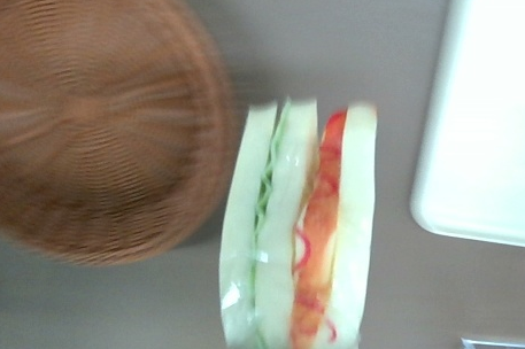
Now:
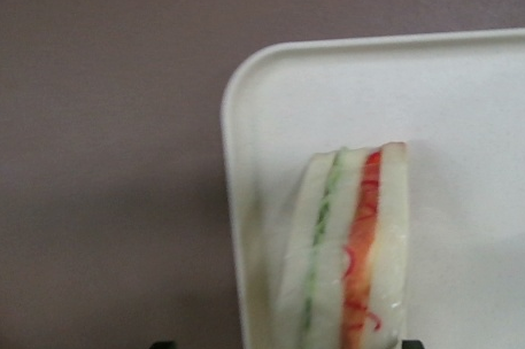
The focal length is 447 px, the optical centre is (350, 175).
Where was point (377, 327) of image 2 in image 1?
moved
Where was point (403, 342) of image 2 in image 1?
on the gripper
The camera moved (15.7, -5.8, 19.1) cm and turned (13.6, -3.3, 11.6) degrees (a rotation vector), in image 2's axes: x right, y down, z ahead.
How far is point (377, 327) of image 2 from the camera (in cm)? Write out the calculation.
In image 1: it moved, so can't triangulate
Estimated depth ≈ 14.6 cm
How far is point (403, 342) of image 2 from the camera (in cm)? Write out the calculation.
In image 1: it moves with the camera, so can't triangulate
Estimated depth ≈ 14.5 cm
